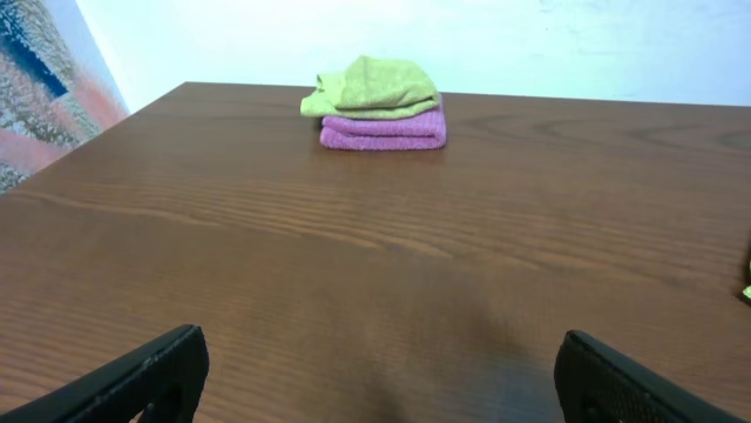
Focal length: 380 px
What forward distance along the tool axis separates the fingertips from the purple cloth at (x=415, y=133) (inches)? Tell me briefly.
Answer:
Around 14.4 inches forward.
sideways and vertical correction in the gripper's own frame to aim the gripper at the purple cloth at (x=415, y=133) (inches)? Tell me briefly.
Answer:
Go 1.7 inches right and 1.6 inches down.
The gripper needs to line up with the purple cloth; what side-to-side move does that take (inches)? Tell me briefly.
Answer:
1.7 inches right, more or less.
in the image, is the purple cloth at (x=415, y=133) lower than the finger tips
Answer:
No.
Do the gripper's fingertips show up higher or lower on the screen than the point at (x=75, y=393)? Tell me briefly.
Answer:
In the image, the gripper's fingertips appear higher than the point at (x=75, y=393).
